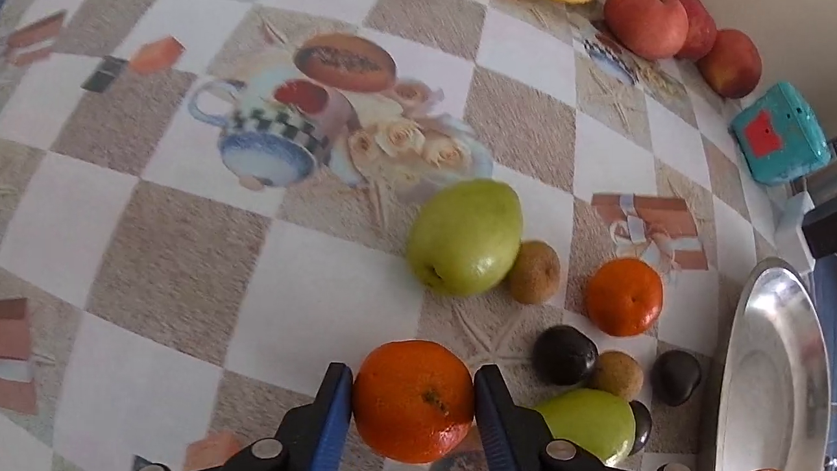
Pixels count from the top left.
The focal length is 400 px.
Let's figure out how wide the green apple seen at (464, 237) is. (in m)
0.041 meters
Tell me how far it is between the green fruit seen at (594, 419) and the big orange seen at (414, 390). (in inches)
2.7 inches
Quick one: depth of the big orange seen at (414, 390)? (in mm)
112 millimeters
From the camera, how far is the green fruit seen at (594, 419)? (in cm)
12.5 centimeters
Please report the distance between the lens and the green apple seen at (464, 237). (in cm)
13.2 centimeters
